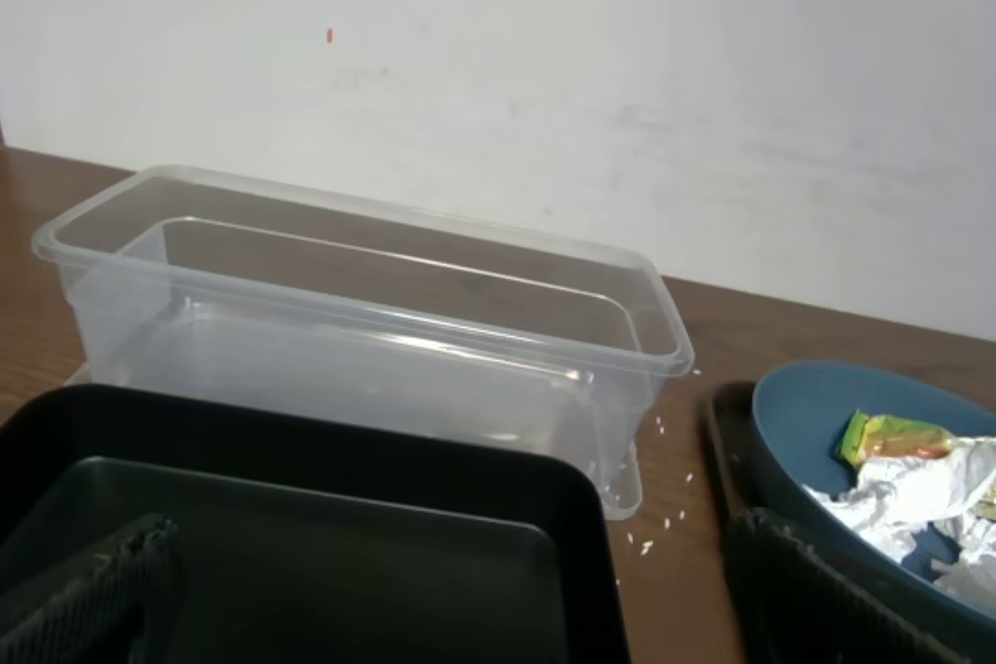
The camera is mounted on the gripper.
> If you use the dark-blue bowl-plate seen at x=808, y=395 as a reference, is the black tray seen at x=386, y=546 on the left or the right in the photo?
left
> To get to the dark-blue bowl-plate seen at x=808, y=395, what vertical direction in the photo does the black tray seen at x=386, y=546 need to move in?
up
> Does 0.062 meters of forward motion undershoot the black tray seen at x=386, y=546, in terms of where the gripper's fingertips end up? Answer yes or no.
yes
